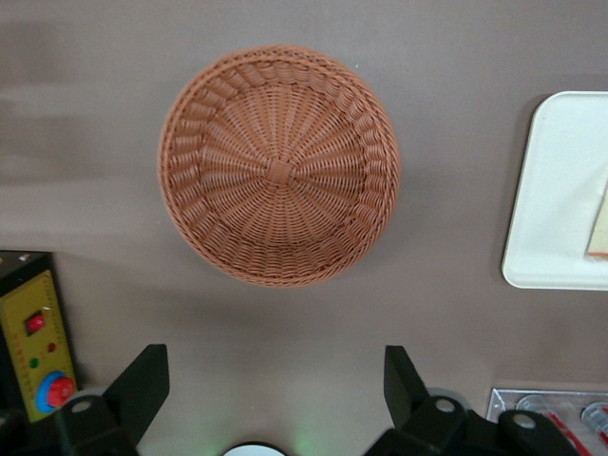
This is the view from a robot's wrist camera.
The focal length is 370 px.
Question: What forward distance along the gripper's axis separates the fingertips from the reddish-brown wicker basket at column 279, row 165? Tell me briefly.
Answer: Around 33.5 cm forward.

